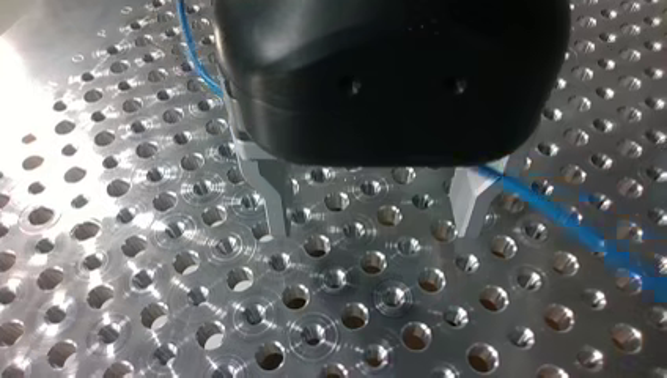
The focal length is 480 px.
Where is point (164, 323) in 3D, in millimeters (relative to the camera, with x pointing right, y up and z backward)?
(-56, -38, -153)

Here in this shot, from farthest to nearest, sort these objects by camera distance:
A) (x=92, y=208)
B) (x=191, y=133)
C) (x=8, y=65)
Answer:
1. (x=8, y=65)
2. (x=191, y=133)
3. (x=92, y=208)

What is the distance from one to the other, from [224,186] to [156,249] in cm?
3.4

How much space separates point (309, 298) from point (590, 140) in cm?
12.9

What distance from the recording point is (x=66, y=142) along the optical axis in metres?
0.198

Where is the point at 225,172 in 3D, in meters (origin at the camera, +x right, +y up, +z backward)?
(-0.044, 0.012, -0.187)

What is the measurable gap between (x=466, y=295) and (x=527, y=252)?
0.092ft

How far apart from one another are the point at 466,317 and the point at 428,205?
0.044 metres

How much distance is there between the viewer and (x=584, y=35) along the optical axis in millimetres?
230

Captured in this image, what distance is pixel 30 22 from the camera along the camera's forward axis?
0.806 feet

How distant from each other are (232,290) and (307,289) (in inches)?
0.99

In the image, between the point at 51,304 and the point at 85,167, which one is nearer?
the point at 51,304

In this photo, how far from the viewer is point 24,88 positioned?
0.713ft

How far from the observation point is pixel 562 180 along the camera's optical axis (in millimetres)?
182

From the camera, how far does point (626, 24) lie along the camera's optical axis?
0.769ft

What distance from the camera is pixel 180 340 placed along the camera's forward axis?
0.149m

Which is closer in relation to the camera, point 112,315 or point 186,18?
point 112,315

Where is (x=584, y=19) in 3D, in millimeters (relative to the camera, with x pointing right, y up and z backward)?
(121, 91, -237)

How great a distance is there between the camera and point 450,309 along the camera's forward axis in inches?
6.06

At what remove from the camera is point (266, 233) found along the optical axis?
0.172 m

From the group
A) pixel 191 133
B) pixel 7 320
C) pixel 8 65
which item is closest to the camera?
pixel 7 320

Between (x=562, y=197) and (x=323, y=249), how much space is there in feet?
0.296
